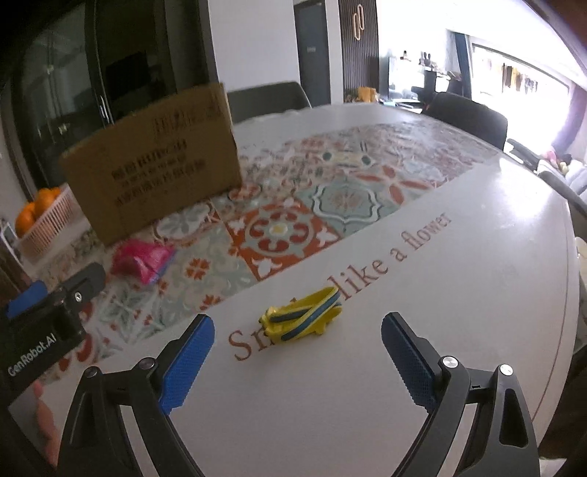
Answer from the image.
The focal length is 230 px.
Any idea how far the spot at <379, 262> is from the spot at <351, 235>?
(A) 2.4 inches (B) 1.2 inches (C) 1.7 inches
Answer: (C) 1.7 inches
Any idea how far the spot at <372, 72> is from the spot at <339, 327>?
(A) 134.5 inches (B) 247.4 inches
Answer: (A) 134.5 inches
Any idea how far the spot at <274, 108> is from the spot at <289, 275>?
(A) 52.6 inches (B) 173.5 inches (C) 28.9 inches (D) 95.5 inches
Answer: (C) 28.9 inches
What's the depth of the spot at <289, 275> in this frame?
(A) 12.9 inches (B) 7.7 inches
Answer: (B) 7.7 inches
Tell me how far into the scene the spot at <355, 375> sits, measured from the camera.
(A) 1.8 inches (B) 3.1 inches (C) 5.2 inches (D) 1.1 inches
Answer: (C) 5.2 inches
